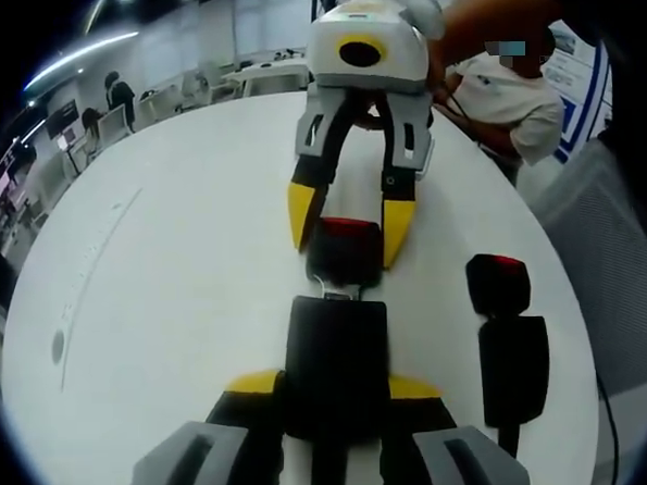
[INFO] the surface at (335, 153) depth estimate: 17.3 centimetres.
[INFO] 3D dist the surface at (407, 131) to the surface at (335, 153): 5.8 centimetres.
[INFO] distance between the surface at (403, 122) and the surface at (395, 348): 15.7 centimetres.
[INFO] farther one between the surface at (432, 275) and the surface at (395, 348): The surface at (432, 275).
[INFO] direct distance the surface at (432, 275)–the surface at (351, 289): 7.2 centimetres.
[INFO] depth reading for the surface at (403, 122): 14.3 centimetres.
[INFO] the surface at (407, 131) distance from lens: 14.5 centimetres.
